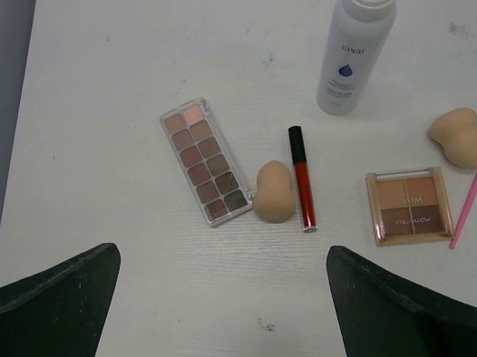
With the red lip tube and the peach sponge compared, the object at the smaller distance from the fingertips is the peach sponge.
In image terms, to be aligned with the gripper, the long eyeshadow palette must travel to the right.
